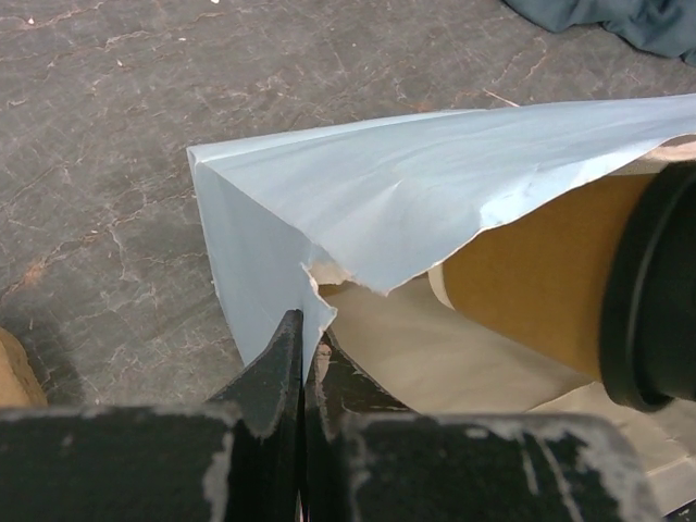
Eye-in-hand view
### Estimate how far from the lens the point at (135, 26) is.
397 mm

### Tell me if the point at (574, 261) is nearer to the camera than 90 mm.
No

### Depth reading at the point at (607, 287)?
149 mm

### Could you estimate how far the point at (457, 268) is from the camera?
210 mm

